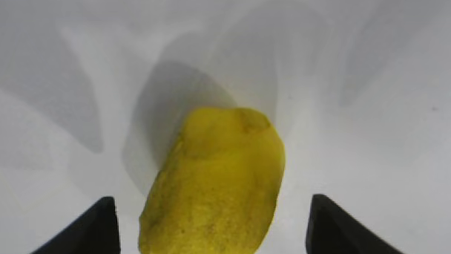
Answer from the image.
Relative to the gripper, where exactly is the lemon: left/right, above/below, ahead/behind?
right: 0.001 metres, then up: 0.010 metres, then back: 0.002 metres
